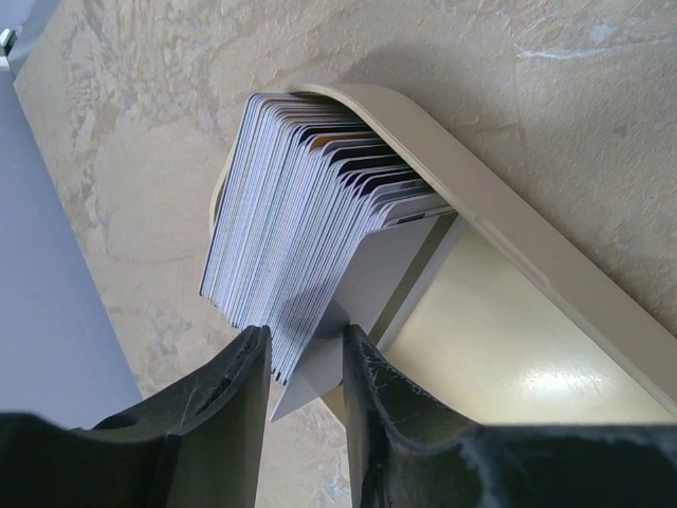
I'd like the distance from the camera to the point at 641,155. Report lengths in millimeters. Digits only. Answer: 129
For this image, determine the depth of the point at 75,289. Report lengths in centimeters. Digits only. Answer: 40.9
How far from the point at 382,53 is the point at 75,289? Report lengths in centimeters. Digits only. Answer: 36.9
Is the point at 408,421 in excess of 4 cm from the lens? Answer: Yes
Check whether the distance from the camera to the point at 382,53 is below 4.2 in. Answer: No
